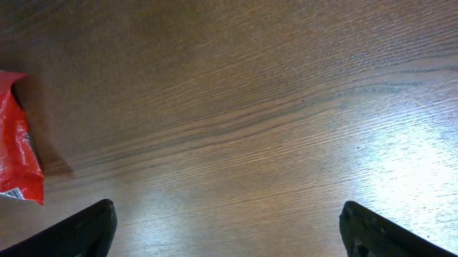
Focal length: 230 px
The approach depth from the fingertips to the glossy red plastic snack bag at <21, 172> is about 15.4 centimetres.
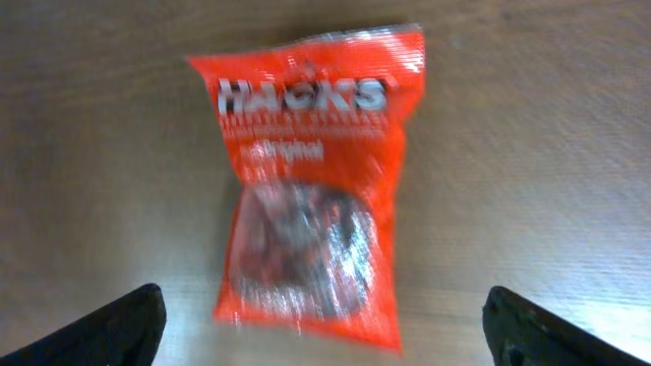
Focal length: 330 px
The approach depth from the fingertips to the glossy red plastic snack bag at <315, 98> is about 9.2 centimetres.
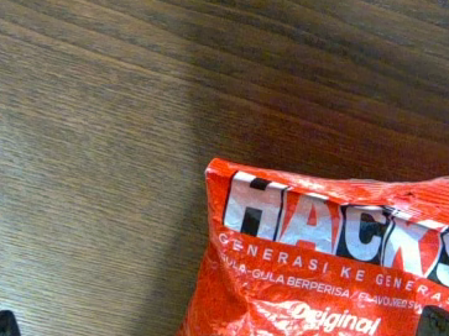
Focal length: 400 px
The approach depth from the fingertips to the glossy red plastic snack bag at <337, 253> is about 3.2 centimetres.
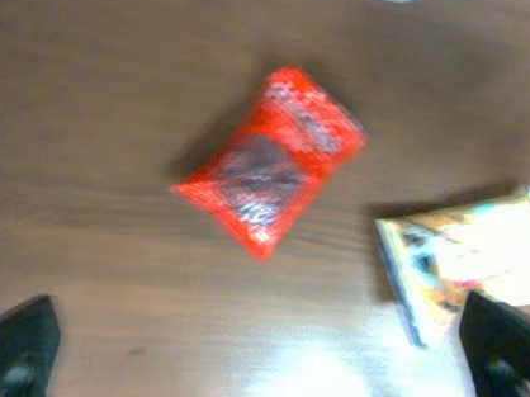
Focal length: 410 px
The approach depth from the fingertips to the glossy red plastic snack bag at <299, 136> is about 30.3 centimetres.
